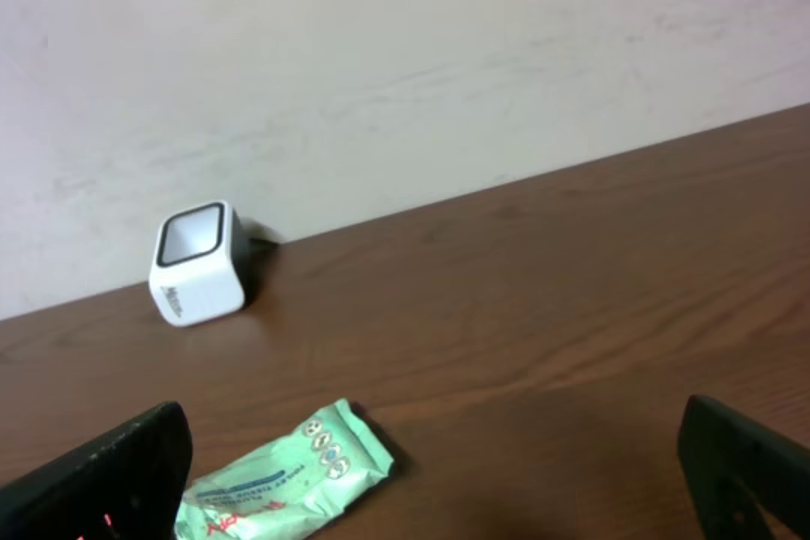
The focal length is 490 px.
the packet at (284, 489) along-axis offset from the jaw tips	0.121 m.
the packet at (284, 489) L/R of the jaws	Left.
